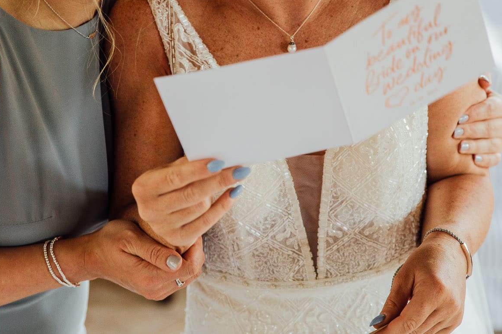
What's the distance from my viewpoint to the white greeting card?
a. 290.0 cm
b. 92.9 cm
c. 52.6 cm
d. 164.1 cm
b
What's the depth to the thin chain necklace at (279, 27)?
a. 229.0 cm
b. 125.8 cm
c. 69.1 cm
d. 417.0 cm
b
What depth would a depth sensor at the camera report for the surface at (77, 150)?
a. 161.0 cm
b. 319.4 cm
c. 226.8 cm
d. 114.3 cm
d
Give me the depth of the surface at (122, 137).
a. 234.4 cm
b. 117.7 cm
b
